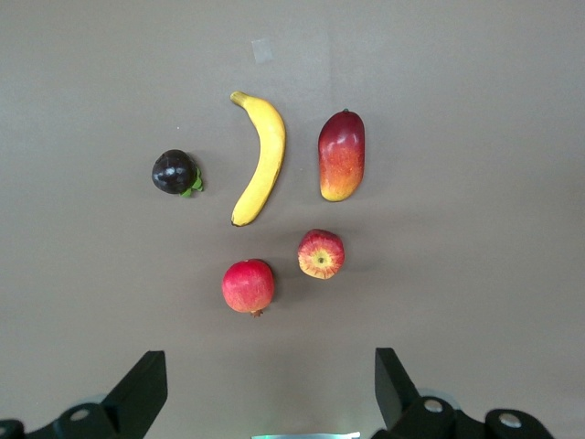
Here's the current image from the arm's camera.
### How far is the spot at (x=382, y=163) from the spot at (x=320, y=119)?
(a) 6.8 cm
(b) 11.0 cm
b

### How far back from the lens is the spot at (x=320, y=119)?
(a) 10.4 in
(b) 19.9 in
b

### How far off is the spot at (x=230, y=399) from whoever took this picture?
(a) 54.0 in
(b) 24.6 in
b

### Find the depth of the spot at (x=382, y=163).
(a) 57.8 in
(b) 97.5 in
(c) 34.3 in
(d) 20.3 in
d

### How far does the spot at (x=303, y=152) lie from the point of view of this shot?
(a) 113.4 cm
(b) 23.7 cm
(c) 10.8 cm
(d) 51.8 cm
d

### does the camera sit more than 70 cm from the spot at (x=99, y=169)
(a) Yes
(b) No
b

